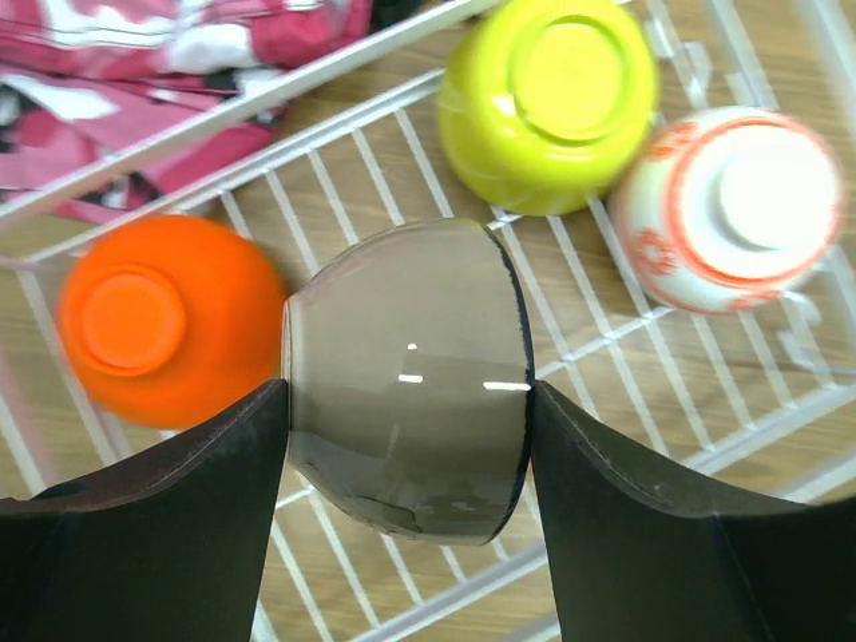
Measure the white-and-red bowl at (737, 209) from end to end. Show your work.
Actual span ≈ 10.1 cm
Edge pixels: (685, 119), (774, 299)
Span in the image = √((774 - 685)² + (299 - 119)²) = 201 px
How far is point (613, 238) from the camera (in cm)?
29.8
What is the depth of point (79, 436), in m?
0.319
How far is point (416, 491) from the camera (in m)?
0.135
